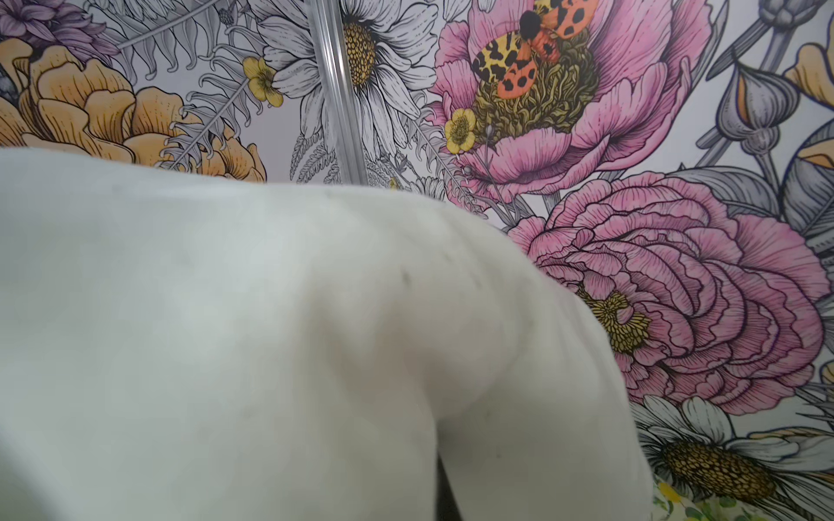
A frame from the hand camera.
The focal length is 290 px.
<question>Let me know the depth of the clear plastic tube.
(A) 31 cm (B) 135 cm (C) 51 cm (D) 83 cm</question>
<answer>C</answer>
